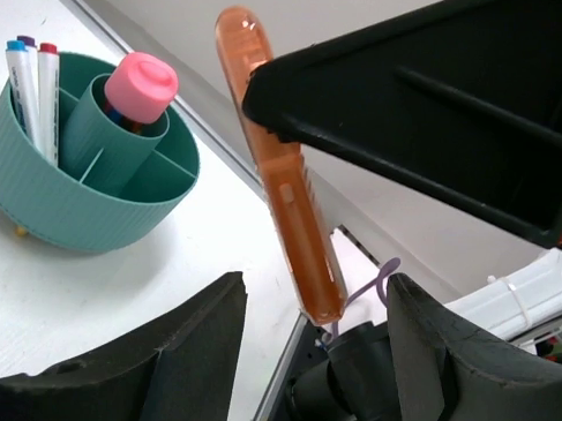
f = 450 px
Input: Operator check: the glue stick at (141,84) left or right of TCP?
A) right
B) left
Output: B
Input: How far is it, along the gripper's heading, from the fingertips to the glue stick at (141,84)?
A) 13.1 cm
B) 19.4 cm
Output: B
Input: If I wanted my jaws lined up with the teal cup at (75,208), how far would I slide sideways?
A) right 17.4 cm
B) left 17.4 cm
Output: B
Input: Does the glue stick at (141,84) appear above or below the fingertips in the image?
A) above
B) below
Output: A
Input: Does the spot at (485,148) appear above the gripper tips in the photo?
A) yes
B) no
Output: A
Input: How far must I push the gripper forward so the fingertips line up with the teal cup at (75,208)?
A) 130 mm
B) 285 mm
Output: A
